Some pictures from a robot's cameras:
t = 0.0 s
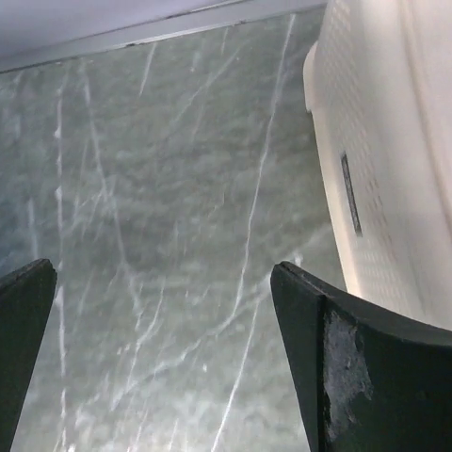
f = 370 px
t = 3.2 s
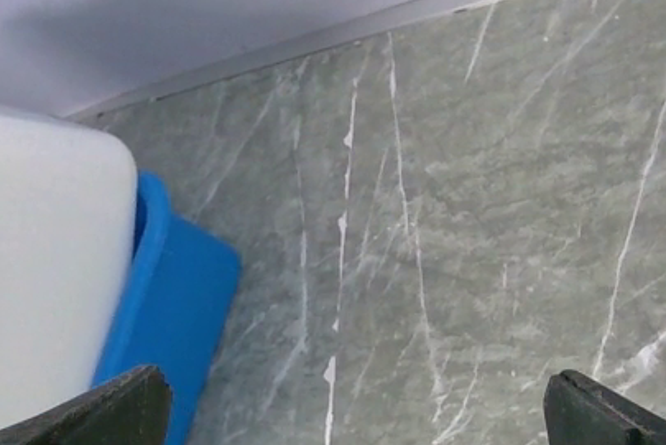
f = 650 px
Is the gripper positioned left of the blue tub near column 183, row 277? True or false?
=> False
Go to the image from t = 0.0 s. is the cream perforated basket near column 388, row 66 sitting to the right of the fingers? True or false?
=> True
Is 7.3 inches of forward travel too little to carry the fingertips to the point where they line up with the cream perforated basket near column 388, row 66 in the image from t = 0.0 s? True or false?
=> False
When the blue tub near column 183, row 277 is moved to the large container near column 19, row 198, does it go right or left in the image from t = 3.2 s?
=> Left
